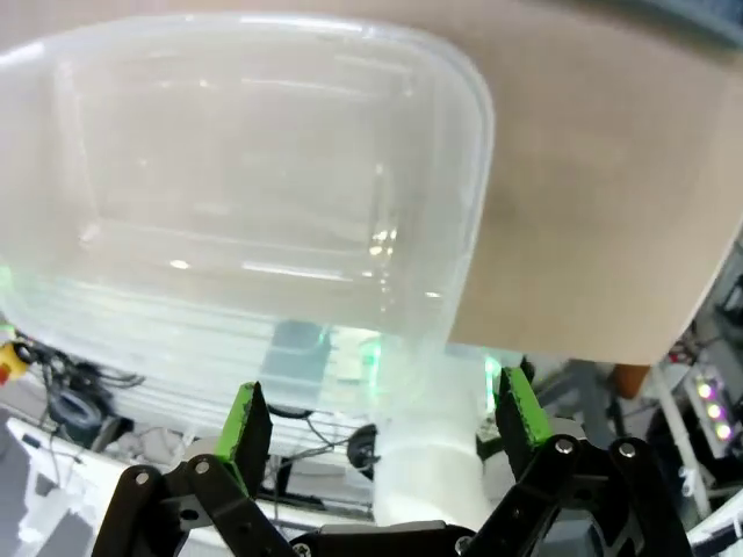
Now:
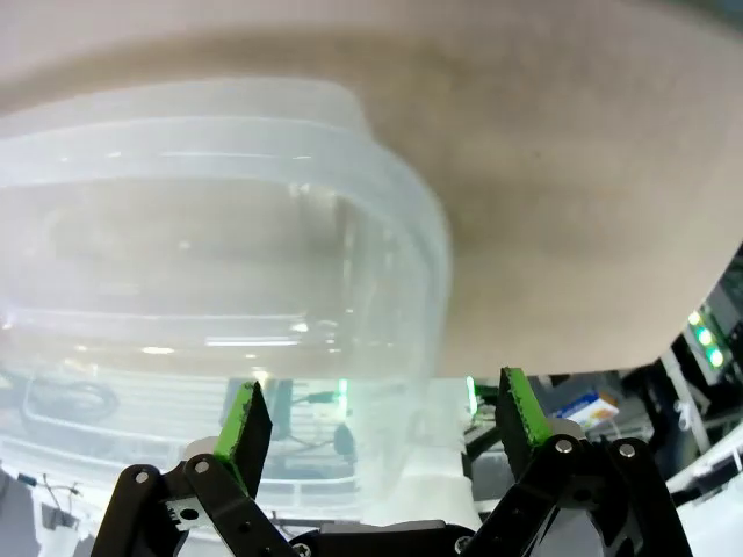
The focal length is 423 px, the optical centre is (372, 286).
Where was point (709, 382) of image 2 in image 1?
[716, 455]
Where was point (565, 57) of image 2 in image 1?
[581, 68]
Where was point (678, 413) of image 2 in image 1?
[682, 479]
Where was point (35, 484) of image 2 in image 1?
[38, 447]
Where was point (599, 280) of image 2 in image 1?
[607, 258]
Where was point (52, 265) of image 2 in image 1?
[159, 180]
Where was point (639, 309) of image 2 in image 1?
[642, 296]
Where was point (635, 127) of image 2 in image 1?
[633, 125]
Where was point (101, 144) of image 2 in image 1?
[241, 82]
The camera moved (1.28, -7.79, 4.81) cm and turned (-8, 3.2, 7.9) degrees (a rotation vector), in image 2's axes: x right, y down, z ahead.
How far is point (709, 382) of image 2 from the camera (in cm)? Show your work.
In image 1: (716, 455)
Lens distortion: too large to triangulate
Estimated depth ≈ 129.9 cm
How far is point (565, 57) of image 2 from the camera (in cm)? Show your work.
In image 1: (581, 68)
Lens distortion: too large to triangulate
Estimated depth ≈ 14.0 cm
